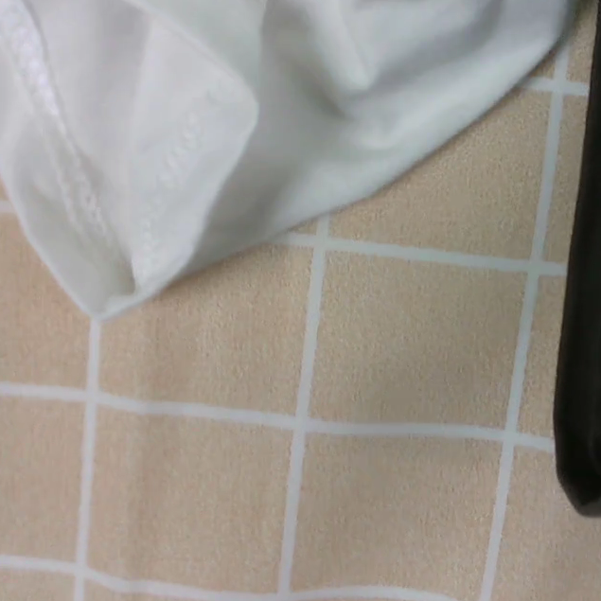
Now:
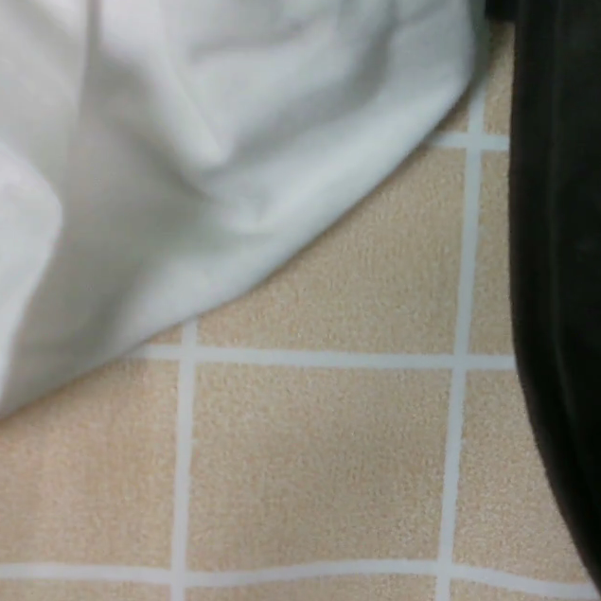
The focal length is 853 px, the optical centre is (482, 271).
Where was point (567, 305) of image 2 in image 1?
out of view
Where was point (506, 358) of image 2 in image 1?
[563, 266]
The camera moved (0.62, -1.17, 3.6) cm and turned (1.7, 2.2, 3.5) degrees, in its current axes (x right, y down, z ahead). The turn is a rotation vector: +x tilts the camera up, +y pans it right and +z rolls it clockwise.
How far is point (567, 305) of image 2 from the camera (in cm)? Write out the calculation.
Match in image 1: out of view, so can't triangulate
Depth by eye ≈ 14.2 cm
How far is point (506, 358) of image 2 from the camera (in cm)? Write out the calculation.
Match in image 1: (563, 266)
Lens distortion: small
With the camera's turn undone = (563, 266) rotated by (-1.7, -2.2, -3.5) degrees = (530, 287)
Disparity in y = 287 − 358 = -71 px
Pixels from centre = 287 − 271 = 16 px
Depth = (focal length × move down − pixels from centre × move ahead) / disparity = (853 × (-1.17) − 16 × 3.6) / (-71) = (-998.01 − 57.6) / (-71) = -1055.61 / (-71) = 14.9 cm
